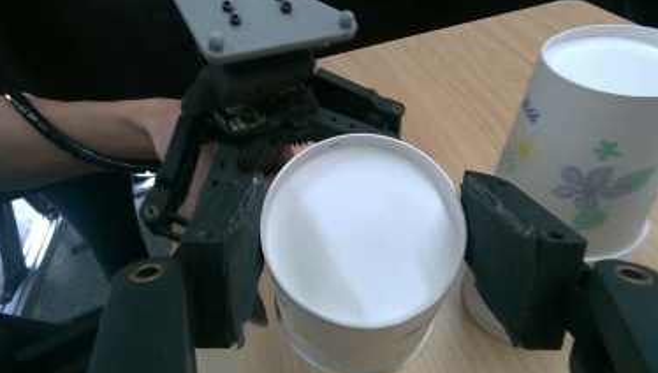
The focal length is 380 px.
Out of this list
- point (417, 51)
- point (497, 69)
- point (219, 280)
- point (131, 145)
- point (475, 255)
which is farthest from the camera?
point (417, 51)

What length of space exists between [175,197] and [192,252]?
11.2 centimetres

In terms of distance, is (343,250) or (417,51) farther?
(417,51)

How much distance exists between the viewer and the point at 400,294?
0.274 feet

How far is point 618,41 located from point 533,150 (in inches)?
2.13

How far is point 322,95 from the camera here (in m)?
0.21

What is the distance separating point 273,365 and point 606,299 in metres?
0.23

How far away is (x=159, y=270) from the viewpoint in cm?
6.7

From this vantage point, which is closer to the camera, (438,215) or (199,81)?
(438,215)

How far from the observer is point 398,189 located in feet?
0.32

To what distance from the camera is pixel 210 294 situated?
72 mm

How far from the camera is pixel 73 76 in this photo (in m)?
1.15

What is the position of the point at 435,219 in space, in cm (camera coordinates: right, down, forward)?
(2.6, 0.8, 9.3)

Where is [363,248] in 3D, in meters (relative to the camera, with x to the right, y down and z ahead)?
(0.008, 0.014, 0.089)

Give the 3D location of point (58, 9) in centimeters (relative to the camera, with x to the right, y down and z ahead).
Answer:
(-74.9, -49.1, 103.9)

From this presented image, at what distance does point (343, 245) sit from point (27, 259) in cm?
149.1

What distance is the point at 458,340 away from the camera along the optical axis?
0.25 metres

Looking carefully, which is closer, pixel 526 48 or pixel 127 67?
pixel 526 48

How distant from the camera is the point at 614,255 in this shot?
17.1 cm

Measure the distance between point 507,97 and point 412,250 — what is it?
0.39 meters

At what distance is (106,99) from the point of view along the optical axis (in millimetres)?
1220

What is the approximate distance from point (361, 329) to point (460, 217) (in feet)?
0.12

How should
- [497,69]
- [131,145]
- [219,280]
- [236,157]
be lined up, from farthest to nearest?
[497,69] → [131,145] → [236,157] → [219,280]
